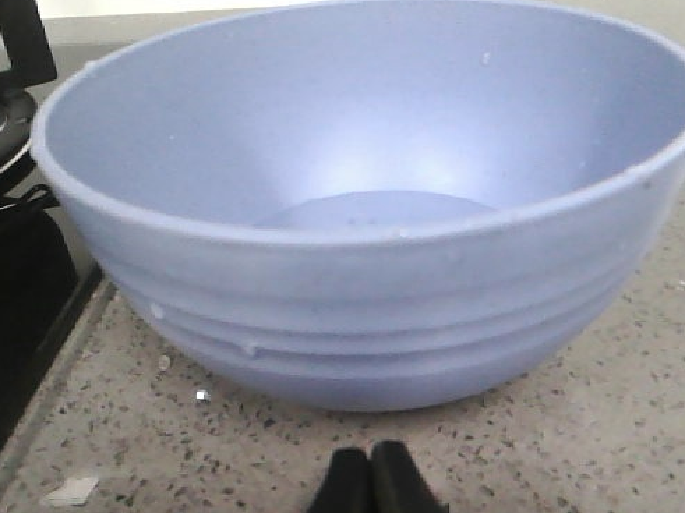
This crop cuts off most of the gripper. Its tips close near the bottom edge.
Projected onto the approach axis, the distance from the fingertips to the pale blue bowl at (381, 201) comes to 13.8 centimetres.
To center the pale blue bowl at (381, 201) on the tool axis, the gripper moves 0.5 centimetres right and 2.3 centimetres up.
